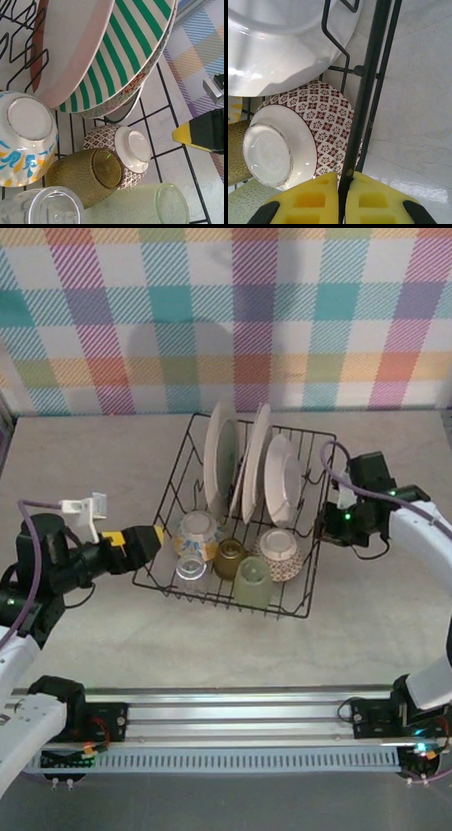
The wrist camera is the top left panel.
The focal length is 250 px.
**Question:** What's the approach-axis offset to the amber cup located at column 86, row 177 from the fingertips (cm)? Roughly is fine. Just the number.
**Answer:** 15

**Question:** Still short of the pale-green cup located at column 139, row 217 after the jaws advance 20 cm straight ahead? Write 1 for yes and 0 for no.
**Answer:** 0

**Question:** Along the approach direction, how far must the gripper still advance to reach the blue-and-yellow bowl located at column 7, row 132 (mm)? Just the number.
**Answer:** 149

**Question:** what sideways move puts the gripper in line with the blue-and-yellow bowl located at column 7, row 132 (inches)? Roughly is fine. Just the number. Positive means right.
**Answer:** -4

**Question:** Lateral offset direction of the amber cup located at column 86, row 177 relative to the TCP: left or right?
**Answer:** left

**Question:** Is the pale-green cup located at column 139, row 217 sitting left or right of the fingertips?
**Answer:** right

